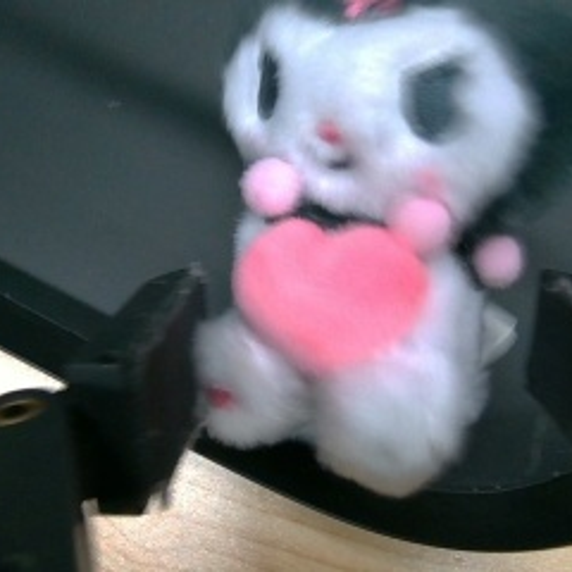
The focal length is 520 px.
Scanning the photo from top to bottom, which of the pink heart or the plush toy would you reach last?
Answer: the pink heart
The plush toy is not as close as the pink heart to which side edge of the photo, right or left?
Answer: left
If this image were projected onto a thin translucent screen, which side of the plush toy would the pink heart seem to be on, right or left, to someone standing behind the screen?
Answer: right
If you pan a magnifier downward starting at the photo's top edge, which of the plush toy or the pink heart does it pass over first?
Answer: the plush toy
